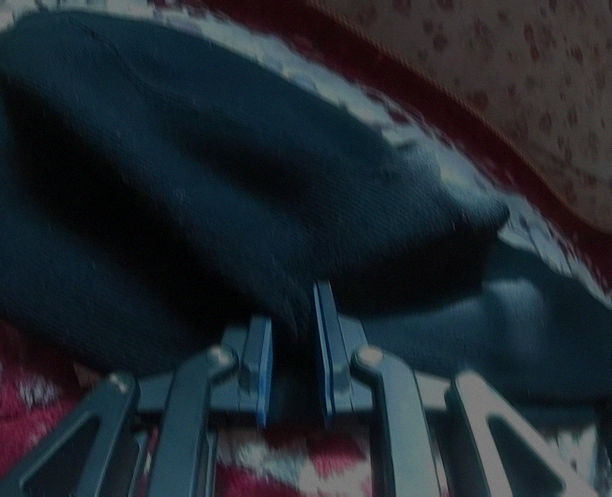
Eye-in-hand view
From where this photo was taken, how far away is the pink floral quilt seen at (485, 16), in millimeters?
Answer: 297 millimetres
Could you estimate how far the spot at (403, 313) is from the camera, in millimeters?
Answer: 135 millimetres
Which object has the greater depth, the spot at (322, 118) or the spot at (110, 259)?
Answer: the spot at (322, 118)
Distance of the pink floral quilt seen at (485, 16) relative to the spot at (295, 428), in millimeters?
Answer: 470 millimetres
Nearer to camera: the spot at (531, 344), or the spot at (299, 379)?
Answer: the spot at (299, 379)
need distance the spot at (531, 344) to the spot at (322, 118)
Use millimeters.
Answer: 163 millimetres
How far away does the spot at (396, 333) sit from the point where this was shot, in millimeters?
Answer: 126 millimetres
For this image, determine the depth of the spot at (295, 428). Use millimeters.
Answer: 119 millimetres
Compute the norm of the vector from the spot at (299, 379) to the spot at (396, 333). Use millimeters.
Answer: 43 millimetres
